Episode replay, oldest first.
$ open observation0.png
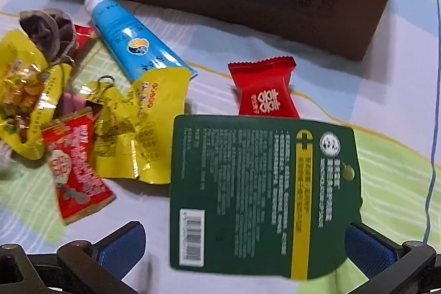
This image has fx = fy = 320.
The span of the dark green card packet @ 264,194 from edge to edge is 11.2 centimetres.
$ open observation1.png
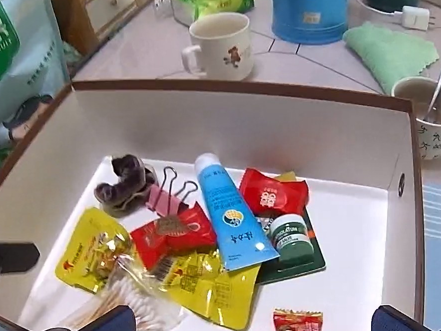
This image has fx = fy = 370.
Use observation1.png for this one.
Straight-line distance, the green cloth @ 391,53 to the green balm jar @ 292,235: 35.3 centimetres.
